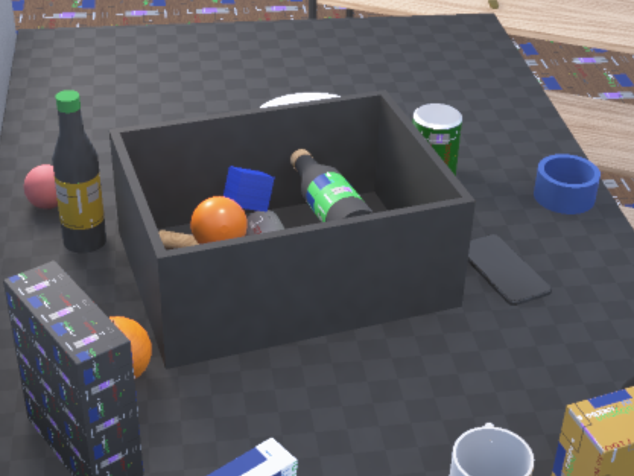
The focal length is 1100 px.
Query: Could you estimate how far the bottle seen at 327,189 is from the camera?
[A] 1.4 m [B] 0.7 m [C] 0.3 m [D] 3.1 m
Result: [A] 1.4 m
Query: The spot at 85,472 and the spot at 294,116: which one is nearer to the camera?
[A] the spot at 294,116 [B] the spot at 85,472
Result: [B] the spot at 85,472
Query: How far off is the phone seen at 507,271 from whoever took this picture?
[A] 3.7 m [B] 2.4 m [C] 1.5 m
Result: [C] 1.5 m
